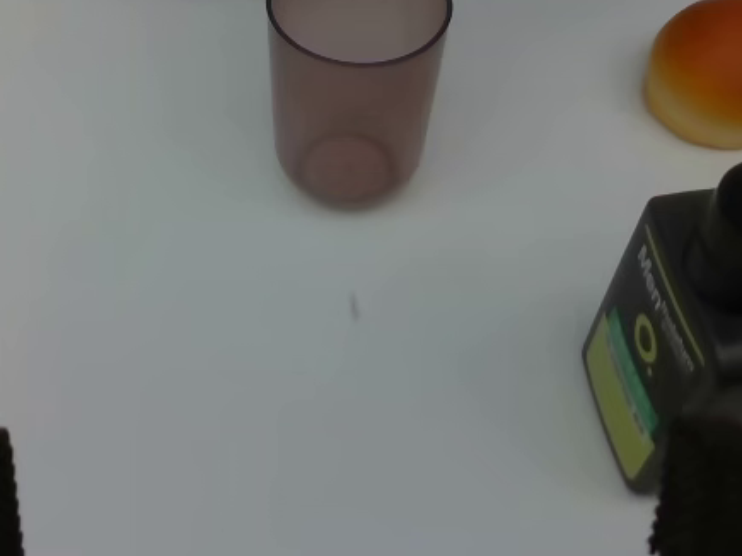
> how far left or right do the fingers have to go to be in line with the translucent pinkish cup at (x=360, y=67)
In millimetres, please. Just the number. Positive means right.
15
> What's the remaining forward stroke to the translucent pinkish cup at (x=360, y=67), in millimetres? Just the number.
240
